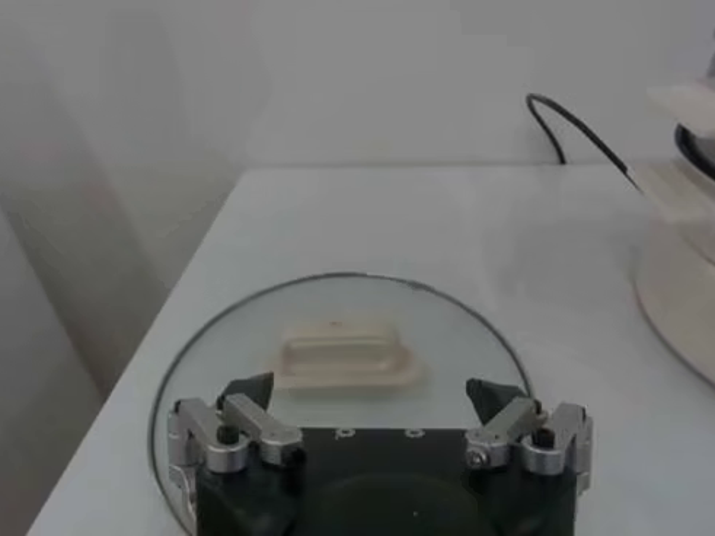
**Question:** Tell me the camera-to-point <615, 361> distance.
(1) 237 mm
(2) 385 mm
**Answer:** (2)

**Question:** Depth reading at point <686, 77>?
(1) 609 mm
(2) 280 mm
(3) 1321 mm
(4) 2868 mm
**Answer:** (1)

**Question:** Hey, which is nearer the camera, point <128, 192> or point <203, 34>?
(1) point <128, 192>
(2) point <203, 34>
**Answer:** (2)

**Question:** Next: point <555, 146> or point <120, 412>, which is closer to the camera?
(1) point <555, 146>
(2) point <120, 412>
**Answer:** (2)

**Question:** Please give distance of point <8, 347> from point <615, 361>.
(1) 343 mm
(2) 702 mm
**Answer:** (2)

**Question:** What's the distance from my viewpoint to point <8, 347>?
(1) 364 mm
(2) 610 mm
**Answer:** (2)

